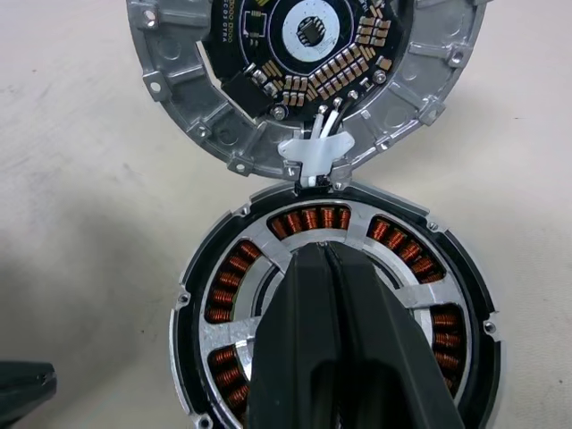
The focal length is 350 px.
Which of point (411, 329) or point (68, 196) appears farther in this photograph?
point (68, 196)

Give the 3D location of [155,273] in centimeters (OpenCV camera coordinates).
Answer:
(-5.0, 2.3, 13.9)

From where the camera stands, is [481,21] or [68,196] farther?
[68,196]

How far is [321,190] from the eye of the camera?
12.6cm

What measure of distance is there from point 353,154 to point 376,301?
62mm

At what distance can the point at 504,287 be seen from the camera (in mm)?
133

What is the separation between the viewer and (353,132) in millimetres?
115

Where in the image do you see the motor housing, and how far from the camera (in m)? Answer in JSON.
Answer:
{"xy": [476, 362], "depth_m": 0.099}

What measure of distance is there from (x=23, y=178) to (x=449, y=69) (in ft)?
0.600

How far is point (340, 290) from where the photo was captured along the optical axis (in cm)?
7.4

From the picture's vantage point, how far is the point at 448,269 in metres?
0.111

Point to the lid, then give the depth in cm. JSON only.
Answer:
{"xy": [303, 77], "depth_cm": 10.5}

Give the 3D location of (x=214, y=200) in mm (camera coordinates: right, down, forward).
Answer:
(-30, -6, 155)

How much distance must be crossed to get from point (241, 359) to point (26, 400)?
57 mm

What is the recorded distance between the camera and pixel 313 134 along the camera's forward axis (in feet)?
0.371

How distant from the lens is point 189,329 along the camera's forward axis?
4.10 inches

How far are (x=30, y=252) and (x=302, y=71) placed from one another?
13.1cm

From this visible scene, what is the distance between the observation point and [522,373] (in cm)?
11.9

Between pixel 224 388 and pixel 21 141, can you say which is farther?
pixel 21 141
